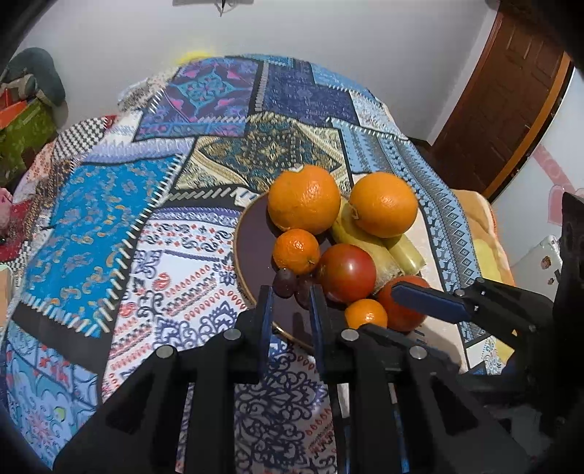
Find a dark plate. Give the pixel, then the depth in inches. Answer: <256, 241>, 7in
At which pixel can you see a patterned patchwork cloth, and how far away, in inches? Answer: <128, 219>, 8in
